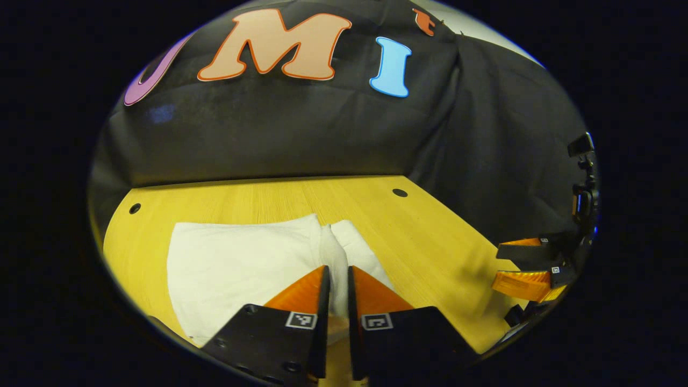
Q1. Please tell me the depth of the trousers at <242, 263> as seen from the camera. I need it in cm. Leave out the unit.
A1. 20.5

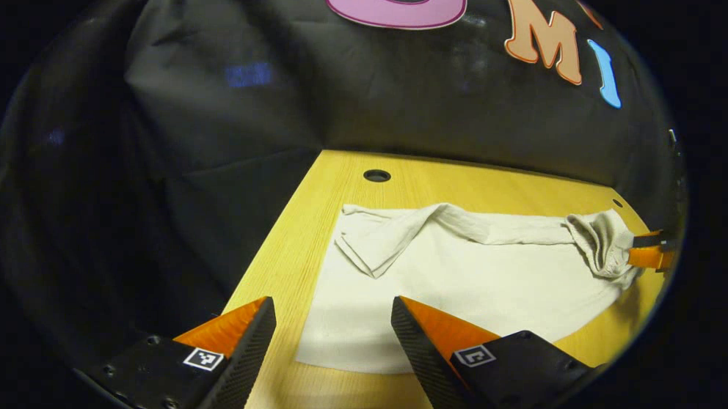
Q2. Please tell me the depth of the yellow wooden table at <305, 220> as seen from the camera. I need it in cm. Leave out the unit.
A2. 32.2

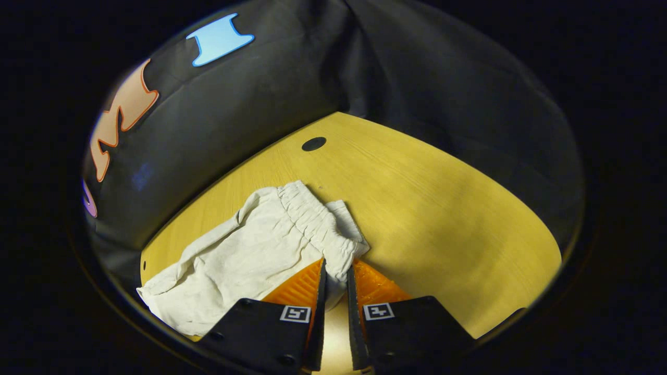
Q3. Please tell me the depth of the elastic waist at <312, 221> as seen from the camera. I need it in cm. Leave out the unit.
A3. 18.2

